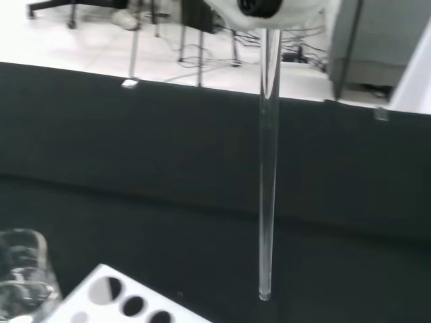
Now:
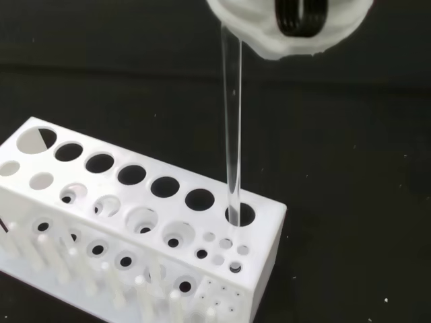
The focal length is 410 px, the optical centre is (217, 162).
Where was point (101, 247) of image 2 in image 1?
out of view
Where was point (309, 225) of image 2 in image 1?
out of view
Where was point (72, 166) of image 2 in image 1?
out of view
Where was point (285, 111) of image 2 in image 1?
[327, 258]
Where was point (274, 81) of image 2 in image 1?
[317, 224]
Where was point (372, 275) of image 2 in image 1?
out of view
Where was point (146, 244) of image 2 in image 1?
out of view
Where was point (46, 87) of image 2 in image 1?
[106, 212]
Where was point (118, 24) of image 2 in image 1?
[174, 151]
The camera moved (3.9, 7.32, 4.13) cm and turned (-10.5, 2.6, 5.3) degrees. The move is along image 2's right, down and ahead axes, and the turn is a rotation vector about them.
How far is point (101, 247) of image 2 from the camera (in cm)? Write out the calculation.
Match in image 1: out of view, so can't triangulate
Depth by eye ≈ 37.2 cm
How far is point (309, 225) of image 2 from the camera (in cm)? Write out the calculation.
Match in image 1: out of view, so can't triangulate
Depth by eye ≈ 39.1 cm
